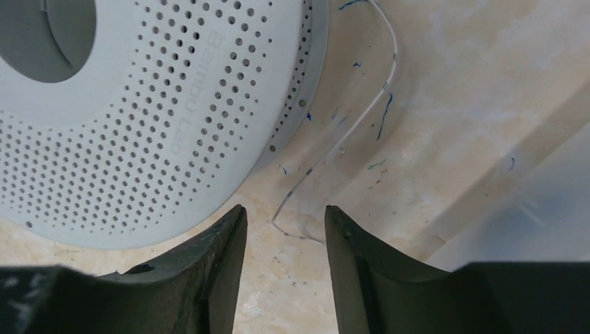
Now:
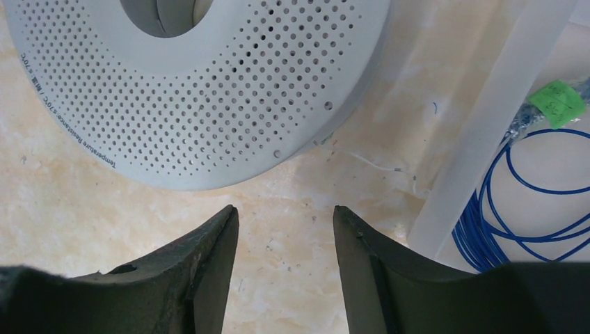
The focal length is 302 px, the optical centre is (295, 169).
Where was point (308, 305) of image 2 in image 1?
[305, 320]
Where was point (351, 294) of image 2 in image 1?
on the gripper
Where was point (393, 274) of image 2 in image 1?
on the gripper
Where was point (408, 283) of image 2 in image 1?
on the gripper
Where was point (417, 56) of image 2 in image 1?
[514, 99]
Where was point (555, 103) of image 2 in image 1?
out of view
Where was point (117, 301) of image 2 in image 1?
on the gripper
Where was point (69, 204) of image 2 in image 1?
hidden
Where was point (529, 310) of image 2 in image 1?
on the gripper
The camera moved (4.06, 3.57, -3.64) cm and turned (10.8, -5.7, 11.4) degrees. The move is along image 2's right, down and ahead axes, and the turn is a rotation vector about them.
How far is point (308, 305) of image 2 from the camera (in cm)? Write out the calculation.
In image 1: (305, 320)
Lens distortion: small
Without the rotation = (305, 320) rotated by (-10.8, 5.7, -11.4) degrees = (378, 393)
Shift in y = 393 - 305 = 88 px
Pixels from centre = 393 - 169 = 224 px
Depth = (focal length * move down - pixels from centre * move ahead) / shift = (302 * 3.57 - 224 * (-3.64)) / 88 = (1078.14 - (-815.36)) / 88 = 1893.5 / 88 = 21.5 cm
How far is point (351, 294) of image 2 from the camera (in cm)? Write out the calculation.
In image 1: it moves with the camera, so can't triangulate
Depth ~ 11.0 cm
